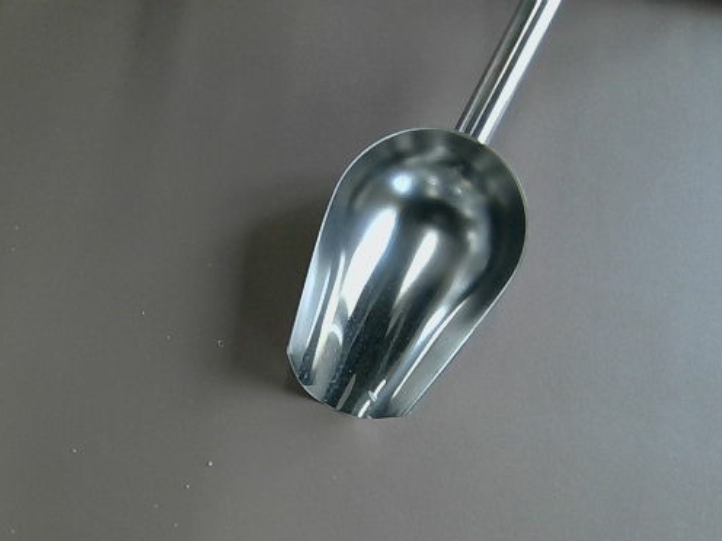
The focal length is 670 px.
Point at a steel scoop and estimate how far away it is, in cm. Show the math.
Position in the image: (417, 255)
Opposite edges: (347, 169), (524, 232)
Span in pixels = √((524 − 347)² + (232 − 169)²) = 188 px
Real span ≈ 9.2 cm
Depth = focal length × real span ÷ span in pixels = 670 × 9.2 ÷ 188 = 32.8 cm
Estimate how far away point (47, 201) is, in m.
0.366
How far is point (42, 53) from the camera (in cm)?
37.6
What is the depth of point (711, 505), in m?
0.359
